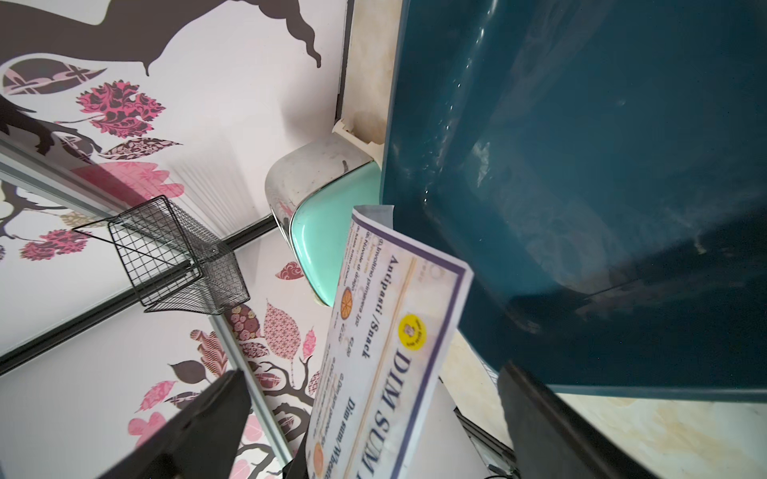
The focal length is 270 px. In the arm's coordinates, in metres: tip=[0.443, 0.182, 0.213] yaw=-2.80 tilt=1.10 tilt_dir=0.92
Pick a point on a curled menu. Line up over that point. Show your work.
Curled menu: at (403, 285)
Spot straight below the gripper: (431, 343)
Offset right in the picture ≈ -0.023 m
Offset up in the picture ≈ 0.002 m
Picture right, in the arm's axes = (cos(yaw), sin(yaw)) = (cos(-2.80), sin(-2.80)) = (-0.942, -0.335)
Picture up, in the arm's axes = (-sin(yaw), cos(yaw)) = (0.335, -0.942)
Move = offset right · picture right + offset up · picture up = -0.023 · (-0.942, -0.335) + 0.002 · (0.335, -0.942) = (0.022, 0.006) m
Goal = tip + move = (0.443, 0.182) + (0.022, 0.006) = (0.465, 0.188) m
Length of the move = √(0.022² + 0.006²) = 0.023 m
Already lined up (within 0.02 m)? 0.023 ≥ 0.02, so no
